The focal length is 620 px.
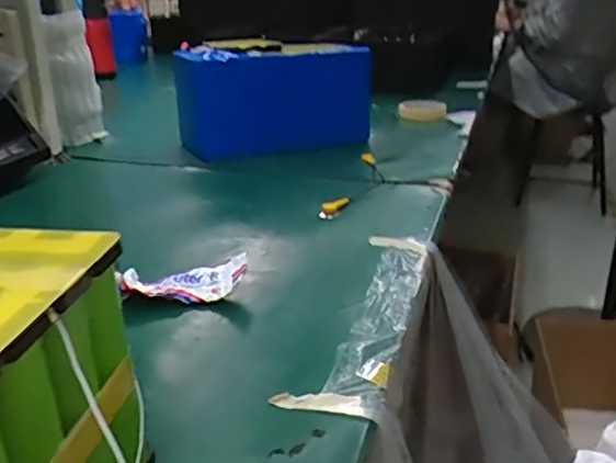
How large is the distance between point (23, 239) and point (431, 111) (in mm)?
841

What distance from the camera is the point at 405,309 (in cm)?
49.7

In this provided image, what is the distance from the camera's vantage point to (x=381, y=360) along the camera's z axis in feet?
1.449

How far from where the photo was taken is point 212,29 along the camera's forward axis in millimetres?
1565

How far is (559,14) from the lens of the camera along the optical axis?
1371mm

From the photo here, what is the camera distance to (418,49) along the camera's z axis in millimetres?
1301

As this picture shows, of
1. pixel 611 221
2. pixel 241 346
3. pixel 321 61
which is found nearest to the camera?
pixel 241 346

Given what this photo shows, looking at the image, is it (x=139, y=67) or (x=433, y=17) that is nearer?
(x=433, y=17)

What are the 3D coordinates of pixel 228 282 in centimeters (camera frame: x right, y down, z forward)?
(-6.7, 4.3, 52.1)

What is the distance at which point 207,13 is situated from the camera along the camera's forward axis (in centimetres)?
153.3

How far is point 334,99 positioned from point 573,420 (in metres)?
0.976

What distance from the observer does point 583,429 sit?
1.374m

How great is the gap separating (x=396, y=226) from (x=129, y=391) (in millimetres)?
381

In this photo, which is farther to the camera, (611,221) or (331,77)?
(611,221)

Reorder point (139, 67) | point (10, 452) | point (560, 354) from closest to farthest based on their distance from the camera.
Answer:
point (10, 452)
point (560, 354)
point (139, 67)

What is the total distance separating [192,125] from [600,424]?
109.0 centimetres

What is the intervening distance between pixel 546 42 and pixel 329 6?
1.932ft

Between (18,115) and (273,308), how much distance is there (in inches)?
18.79

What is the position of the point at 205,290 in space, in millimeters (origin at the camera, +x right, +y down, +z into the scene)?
(-87, 50, 526)

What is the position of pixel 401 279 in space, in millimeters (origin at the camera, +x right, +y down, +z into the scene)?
(82, 42, 545)

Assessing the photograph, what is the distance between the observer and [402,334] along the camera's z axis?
471 mm

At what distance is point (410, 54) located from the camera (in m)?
1.324

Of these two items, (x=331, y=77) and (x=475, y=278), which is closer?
(x=331, y=77)
